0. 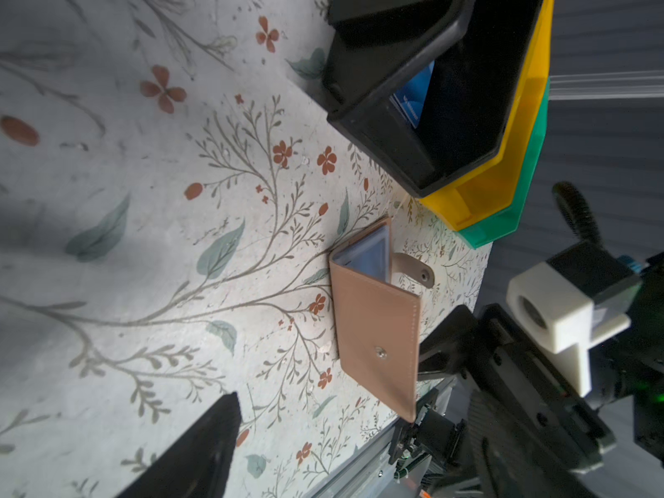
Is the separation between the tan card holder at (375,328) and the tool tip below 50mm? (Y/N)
N
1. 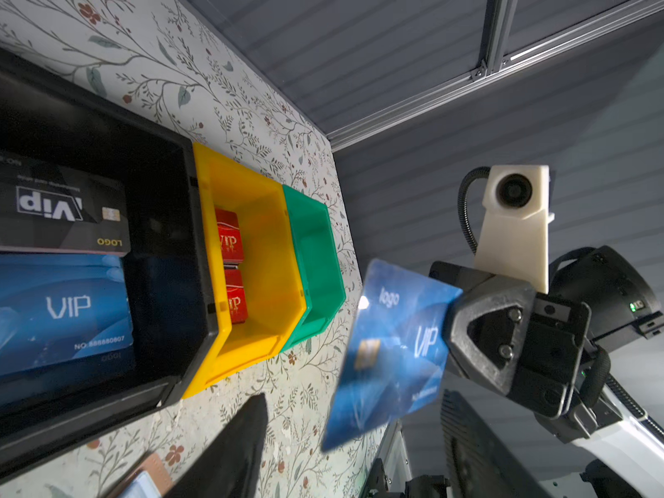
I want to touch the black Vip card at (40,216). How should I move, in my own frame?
Left: 187mm, then up: 29mm, then forward: 100mm
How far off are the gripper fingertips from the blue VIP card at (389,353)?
Approx. 22mm
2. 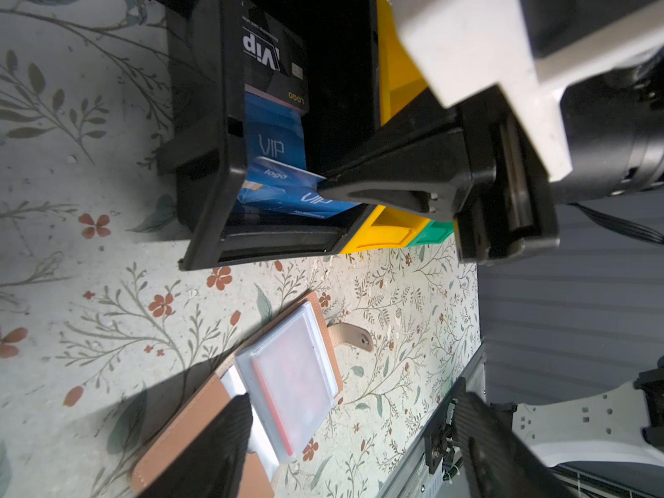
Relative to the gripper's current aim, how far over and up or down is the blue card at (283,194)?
Left: 38mm, then up: 42mm
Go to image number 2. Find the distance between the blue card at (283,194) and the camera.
Approx. 161mm
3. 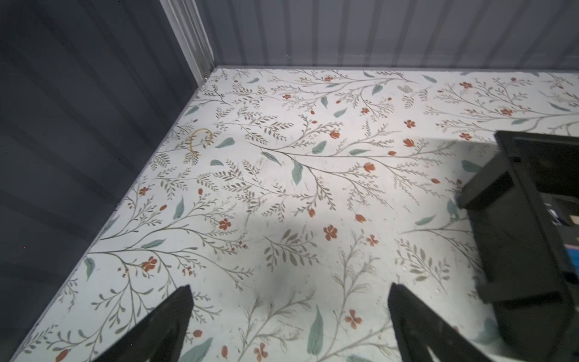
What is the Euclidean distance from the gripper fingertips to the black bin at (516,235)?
Approx. 196mm
